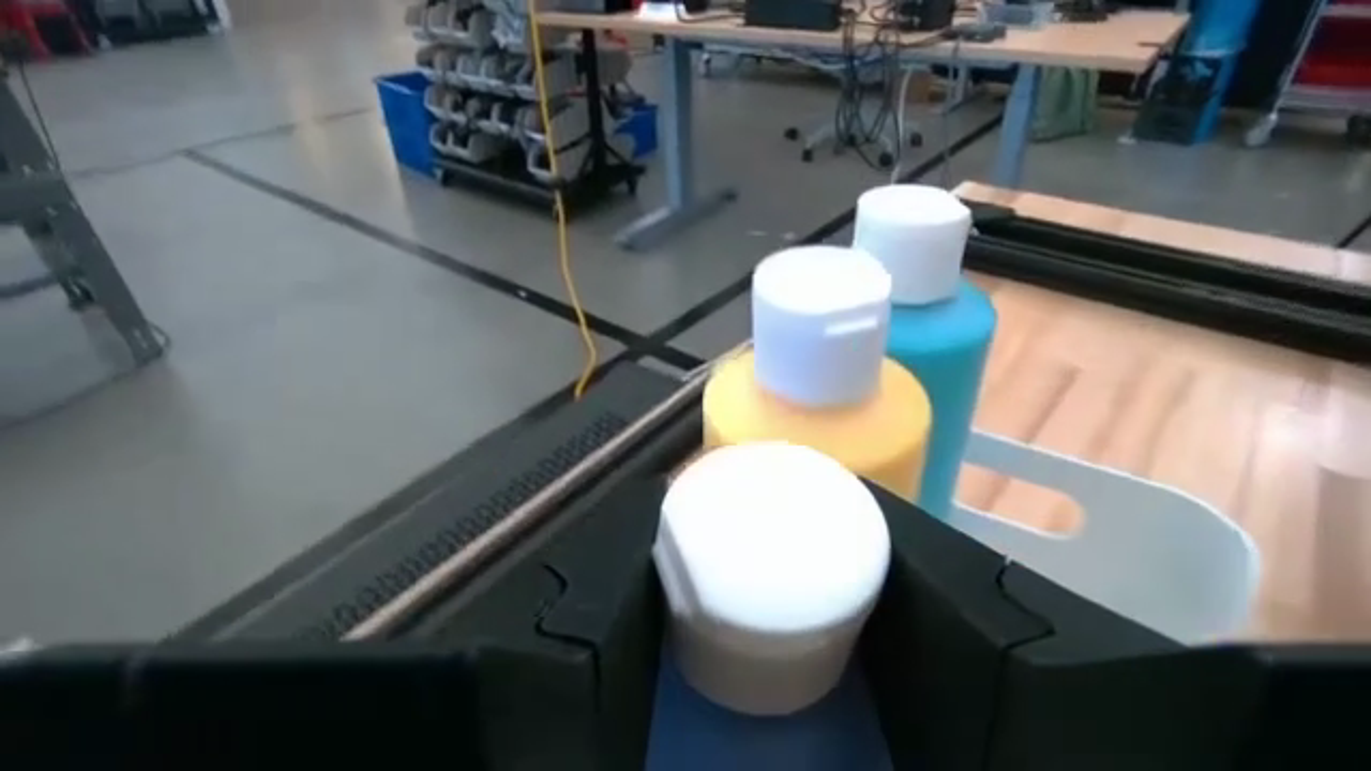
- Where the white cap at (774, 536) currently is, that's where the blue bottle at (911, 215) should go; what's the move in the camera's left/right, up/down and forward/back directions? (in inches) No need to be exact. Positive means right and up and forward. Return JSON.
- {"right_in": -2, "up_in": -2, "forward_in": -3}
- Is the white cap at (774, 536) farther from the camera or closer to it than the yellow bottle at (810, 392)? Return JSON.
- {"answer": "closer"}
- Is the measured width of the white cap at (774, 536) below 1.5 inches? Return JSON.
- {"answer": true}
